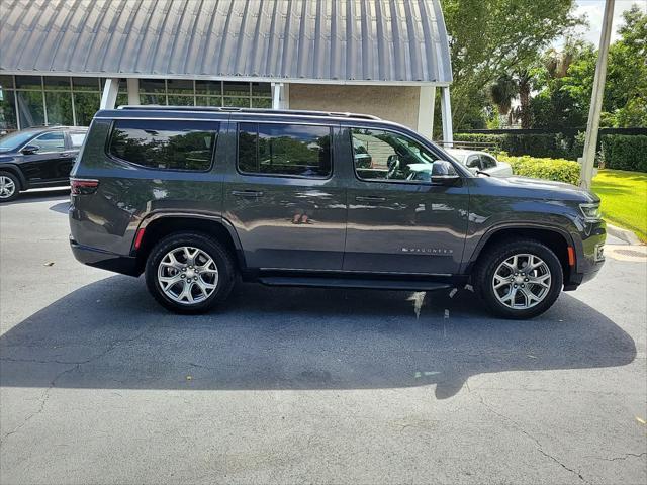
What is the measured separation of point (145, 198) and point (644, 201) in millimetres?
13901

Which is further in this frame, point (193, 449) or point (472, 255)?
point (472, 255)

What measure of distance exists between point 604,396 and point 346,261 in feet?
8.03

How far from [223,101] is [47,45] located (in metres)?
6.08

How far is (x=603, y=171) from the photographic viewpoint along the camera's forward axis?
2334 cm

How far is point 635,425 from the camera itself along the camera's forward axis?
351 cm

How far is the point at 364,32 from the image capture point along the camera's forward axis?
58.3 ft

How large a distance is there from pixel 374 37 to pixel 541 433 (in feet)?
53.8

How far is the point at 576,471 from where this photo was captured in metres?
2.99

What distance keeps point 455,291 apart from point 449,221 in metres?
1.44

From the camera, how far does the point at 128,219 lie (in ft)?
16.5

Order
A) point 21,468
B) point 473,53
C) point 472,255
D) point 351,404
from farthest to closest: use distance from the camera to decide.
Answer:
point 473,53
point 472,255
point 351,404
point 21,468

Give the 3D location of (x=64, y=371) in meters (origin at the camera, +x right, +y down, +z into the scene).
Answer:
(-2.02, 1.00, 4.07)

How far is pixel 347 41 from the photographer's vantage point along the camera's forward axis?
17469 millimetres

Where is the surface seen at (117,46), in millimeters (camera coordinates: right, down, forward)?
(-6858, -6521, 17438)

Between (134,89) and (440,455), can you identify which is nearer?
(440,455)

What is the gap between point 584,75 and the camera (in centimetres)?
2853

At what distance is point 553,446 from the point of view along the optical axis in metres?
3.23

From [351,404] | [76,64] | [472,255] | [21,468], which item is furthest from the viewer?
[76,64]

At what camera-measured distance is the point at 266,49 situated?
17.4 m

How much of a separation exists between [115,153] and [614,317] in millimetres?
5420

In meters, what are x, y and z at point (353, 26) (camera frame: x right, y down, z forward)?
(1.03, -7.42, 17.98)

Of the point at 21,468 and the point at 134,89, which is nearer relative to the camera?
the point at 21,468
